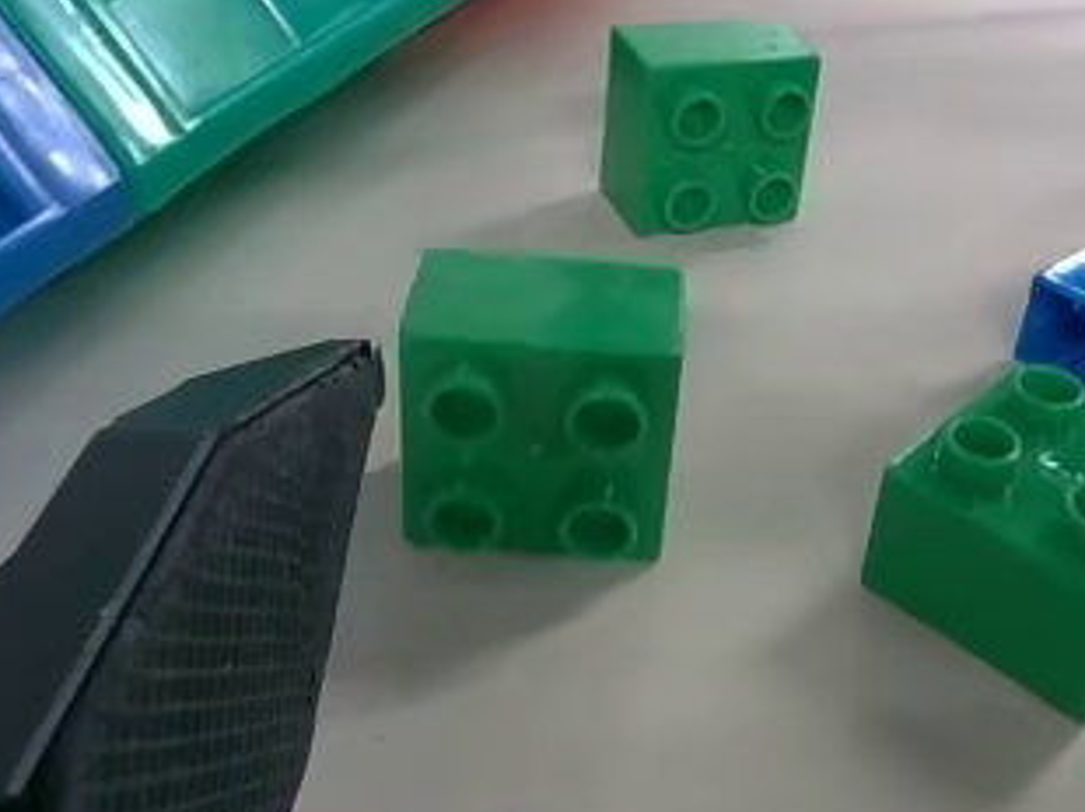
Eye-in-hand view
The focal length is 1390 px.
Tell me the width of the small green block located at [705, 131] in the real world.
~3.5 centimeters
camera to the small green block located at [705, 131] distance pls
~23.2 centimeters
